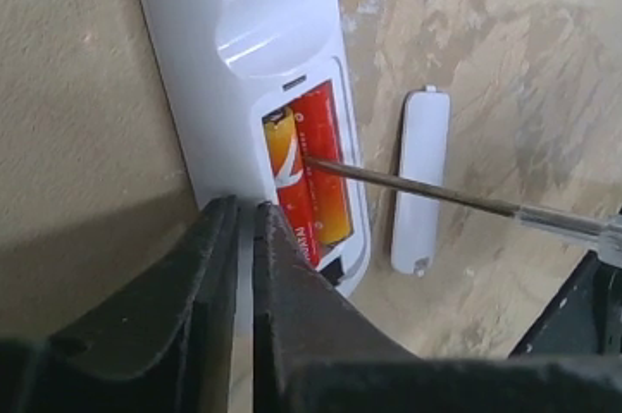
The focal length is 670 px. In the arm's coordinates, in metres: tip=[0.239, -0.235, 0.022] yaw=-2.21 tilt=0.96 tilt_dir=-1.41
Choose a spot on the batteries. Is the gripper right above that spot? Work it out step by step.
Batteries: pixel (297, 178)
Where the gripper would land: (244, 219)
Error right in the image ~ 0.013 m
Error up in the image ~ 0.007 m
Image right, in the arm's axes = (cos(yaw), sin(yaw)) = (cos(-2.21), sin(-2.21)) = (-0.597, -0.803)
Image up, in the arm's axes = (-sin(yaw), cos(yaw)) = (0.803, -0.597)
Move = error right * image right + error up * image up = 0.013 * (-0.597, -0.803) + 0.007 * (0.803, -0.597) = (-0.002, -0.015) m
Goal = tip + move = (0.239, -0.235) + (-0.002, -0.015) = (0.237, -0.250) m
Distance to move = sqrt((-0.002)**2 + (-0.015)**2) = 0.015 m
Lined up (within 0.02 m)? 0.015 < 0.02, so yes
